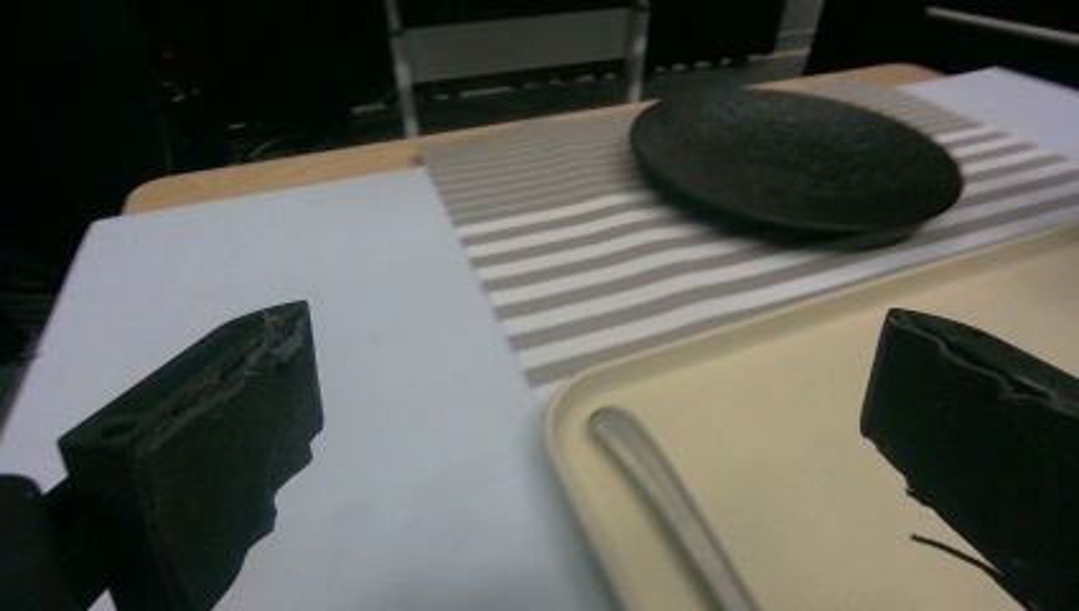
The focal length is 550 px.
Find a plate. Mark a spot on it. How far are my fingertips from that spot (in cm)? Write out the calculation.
Where the fingertips would meet: pixel (586, 343), depth ≈ 11.4 cm
Plate: pixel (787, 159), depth ≈ 38.6 cm
Ahead = object depth − fingertip depth = 38.6 − 11.4 = 27.2 cm
Right of the fingertips ≈ 16.4 cm
Down from the fingertips ≈ -11.1 cm
Distance = √(ahead² + right² + down²) = √(27.2² + 16.4² + (-11.1)²) = 33.6 cm
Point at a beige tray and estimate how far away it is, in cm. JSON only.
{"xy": [787, 408], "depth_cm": 22.5}
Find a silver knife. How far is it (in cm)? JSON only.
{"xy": [655, 484], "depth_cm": 19.4}
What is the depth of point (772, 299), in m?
0.283
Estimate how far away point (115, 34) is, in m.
1.053
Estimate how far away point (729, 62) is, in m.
2.467
